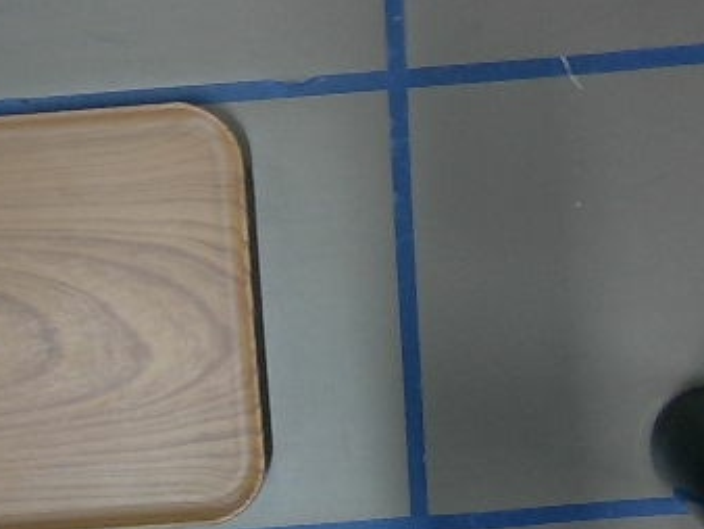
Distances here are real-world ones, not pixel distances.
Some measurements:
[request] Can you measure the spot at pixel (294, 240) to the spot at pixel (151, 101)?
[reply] The distance is about 103mm.
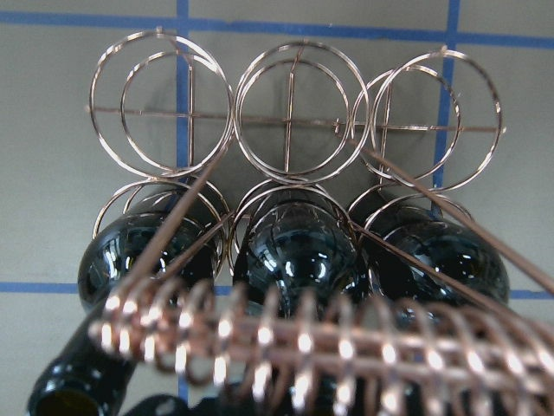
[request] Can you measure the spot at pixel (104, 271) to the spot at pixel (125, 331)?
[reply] The distance is about 75mm.
